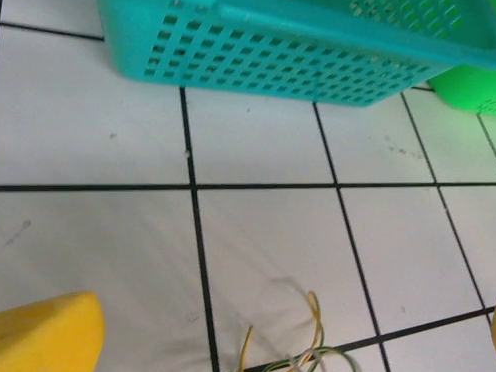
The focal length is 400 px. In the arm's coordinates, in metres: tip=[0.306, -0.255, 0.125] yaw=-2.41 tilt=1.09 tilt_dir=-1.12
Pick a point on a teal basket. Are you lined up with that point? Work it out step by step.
Teal basket: pixel (389, 9)
Where the gripper would land if lowered straight down: (177, 360)
Error right in the picture ≈ 0.119 m
Error up in the picture ≈ 0.261 m
Picture right, in the arm's axes = (cos(yaw), sin(yaw)) = (cos(-2.41), sin(-2.41)) = (-0.744, -0.668)
Picture up, in the arm's axes = (-sin(yaw), cos(yaw)) = (0.668, -0.744)
Move = error right × picture right + error up × picture up = 0.119 × (-0.744, -0.668) + 0.261 × (0.668, -0.744) = (0.086, -0.274) m
Goal = tip + move = (0.306, -0.255) + (0.086, -0.274) = (0.392, -0.529) m
Length of the move = √(0.086² + (-0.274)²) = 0.287 m
Lined up (within 0.02 m)? 0.287 ≥ 0.02, so no
